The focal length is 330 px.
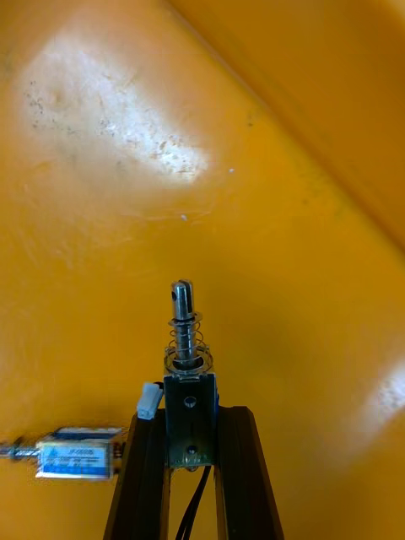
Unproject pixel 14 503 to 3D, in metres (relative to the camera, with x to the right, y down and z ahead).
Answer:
(-0.078, 0.105, 0.143)

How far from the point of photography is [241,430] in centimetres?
9.1

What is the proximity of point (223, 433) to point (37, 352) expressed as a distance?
3.46 inches

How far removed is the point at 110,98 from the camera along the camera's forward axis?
0.130 meters

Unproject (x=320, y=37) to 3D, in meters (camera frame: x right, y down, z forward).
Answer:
(0.035, -0.063, 0.092)

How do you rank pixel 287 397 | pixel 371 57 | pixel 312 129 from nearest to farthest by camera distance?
pixel 371 57, pixel 312 129, pixel 287 397

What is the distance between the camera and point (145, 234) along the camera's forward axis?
0.136 metres

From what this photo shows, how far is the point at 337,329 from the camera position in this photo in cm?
14.5

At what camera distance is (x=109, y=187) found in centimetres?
13.4

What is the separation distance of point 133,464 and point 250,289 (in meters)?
0.081

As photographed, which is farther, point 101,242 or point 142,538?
point 101,242

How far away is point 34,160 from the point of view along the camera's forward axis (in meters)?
0.131

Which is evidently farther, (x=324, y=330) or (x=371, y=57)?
(x=324, y=330)

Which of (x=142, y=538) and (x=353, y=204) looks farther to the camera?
(x=353, y=204)

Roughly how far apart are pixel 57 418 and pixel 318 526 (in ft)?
0.426

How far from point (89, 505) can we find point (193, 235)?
128mm

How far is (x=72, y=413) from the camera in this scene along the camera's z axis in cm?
14.1

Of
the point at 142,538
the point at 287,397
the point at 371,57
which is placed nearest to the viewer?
the point at 142,538

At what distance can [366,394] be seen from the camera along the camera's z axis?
14.9 cm

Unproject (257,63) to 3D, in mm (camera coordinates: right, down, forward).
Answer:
(23, -72, 119)

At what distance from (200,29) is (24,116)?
77 millimetres

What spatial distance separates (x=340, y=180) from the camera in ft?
0.451

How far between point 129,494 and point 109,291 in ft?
0.259
